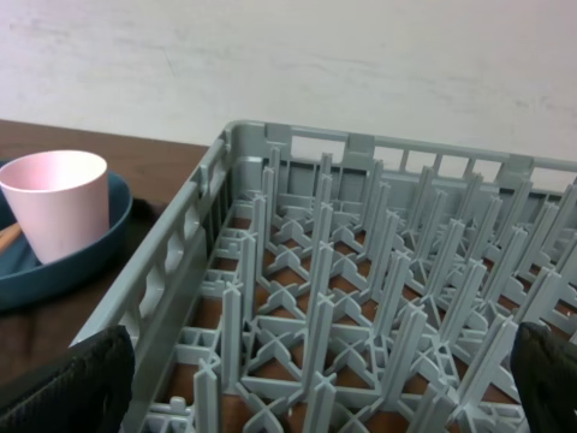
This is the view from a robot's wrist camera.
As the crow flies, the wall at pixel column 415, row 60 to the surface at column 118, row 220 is 0.414 metres.
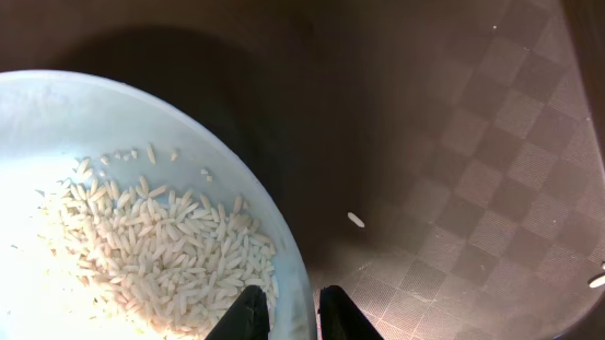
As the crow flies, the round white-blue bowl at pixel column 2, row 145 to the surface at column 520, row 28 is 0.155 metres.
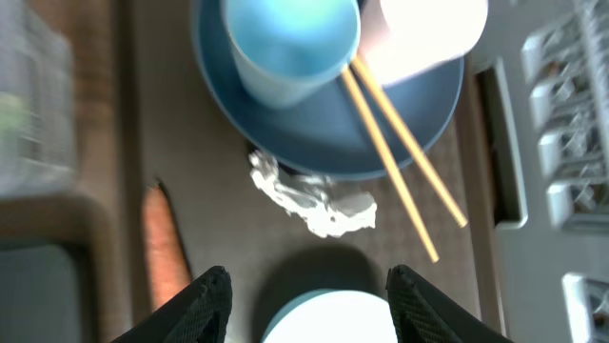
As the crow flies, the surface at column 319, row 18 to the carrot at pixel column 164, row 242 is 0.171 metres.
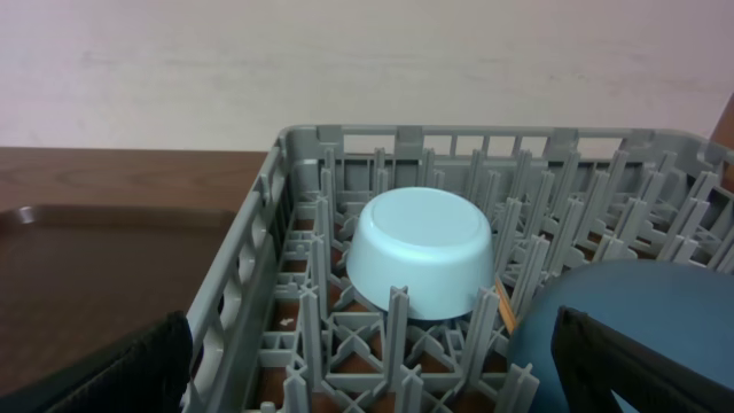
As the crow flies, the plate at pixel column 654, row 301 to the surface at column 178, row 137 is 0.638 metres.
